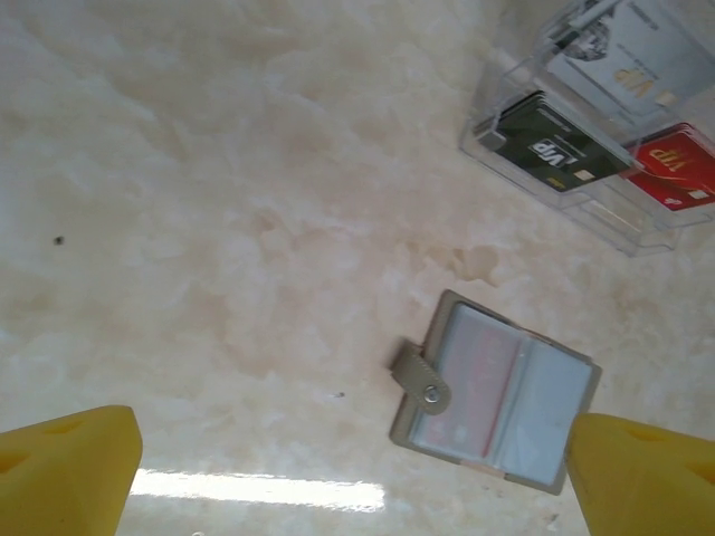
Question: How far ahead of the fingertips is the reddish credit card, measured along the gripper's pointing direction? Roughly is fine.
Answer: 167 mm.

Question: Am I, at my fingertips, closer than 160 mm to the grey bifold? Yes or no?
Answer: No.

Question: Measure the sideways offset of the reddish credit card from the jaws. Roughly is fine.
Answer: 86 mm to the right.

